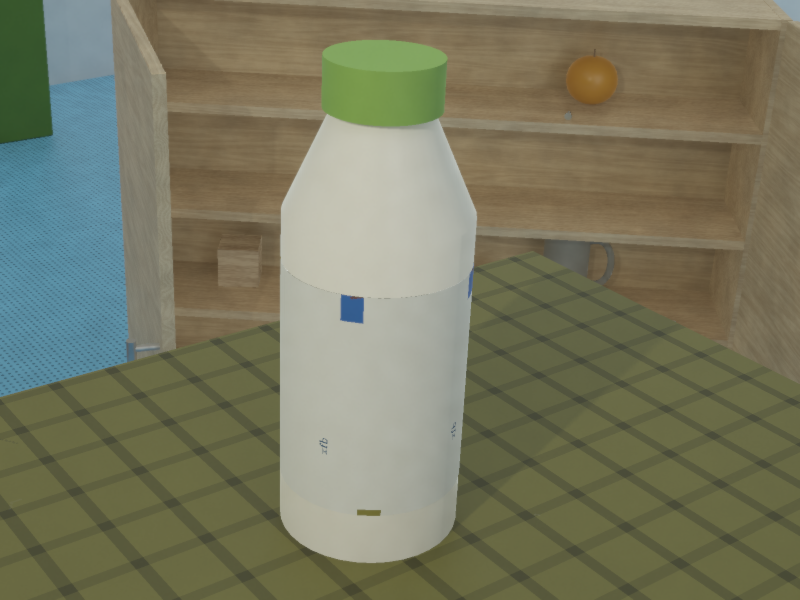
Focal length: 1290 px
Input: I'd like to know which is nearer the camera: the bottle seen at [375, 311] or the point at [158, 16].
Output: the bottle seen at [375, 311]
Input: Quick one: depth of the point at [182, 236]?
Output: roughly 190.8 centimetres
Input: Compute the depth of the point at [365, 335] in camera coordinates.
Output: roughly 31.2 centimetres
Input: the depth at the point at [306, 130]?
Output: roughly 182.9 centimetres
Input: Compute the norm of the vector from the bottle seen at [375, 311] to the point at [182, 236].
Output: roughly 163.3 centimetres
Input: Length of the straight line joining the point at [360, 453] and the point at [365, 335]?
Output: roughly 3.4 centimetres
